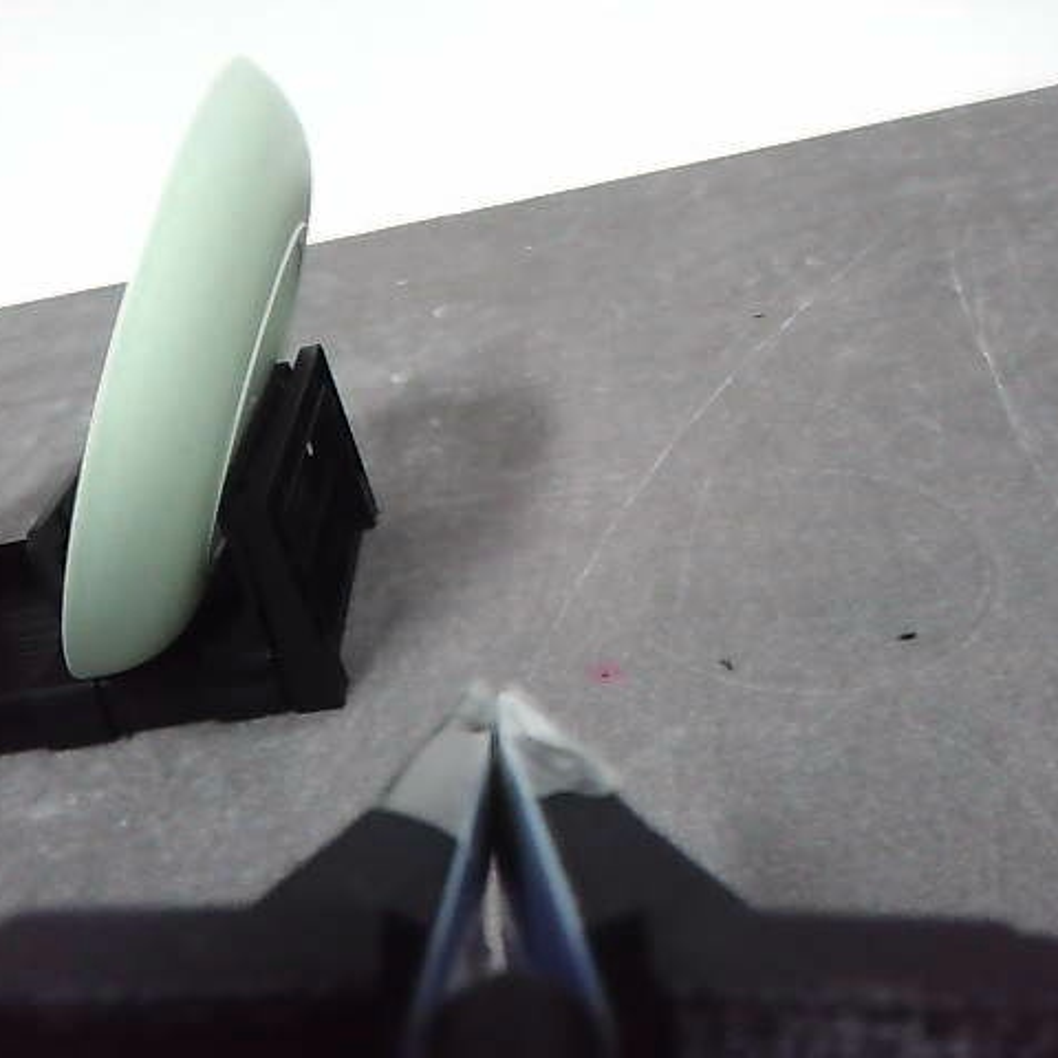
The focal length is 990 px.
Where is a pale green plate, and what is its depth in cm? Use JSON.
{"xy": [201, 325], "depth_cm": 23.7}
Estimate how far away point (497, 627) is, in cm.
33.7
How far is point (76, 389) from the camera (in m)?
0.609
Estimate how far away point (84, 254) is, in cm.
77.6
